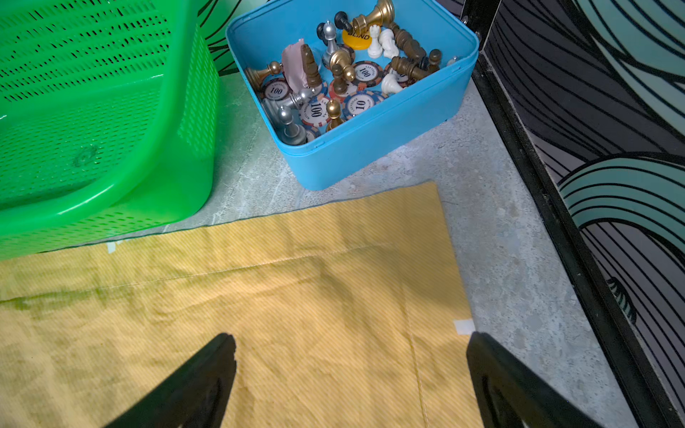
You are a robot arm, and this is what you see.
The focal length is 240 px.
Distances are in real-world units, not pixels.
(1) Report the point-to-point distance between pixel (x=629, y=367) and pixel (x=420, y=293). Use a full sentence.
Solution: A straight line from pixel (x=629, y=367) to pixel (x=420, y=293) would be 138 mm long.
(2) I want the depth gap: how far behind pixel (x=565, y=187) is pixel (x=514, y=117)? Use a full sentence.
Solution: Measured from the camera, pixel (x=514, y=117) sits behind pixel (x=565, y=187) by 41 mm.
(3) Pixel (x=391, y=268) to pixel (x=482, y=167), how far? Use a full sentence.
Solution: Pixel (x=391, y=268) and pixel (x=482, y=167) sit about 121 mm from each other.
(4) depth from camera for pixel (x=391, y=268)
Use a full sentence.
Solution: Measured from the camera, pixel (x=391, y=268) is 192 mm away.
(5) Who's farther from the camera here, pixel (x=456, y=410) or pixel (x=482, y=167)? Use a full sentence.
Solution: When pixel (x=456, y=410) and pixel (x=482, y=167) are compared by camera distance, the farther is pixel (x=482, y=167).
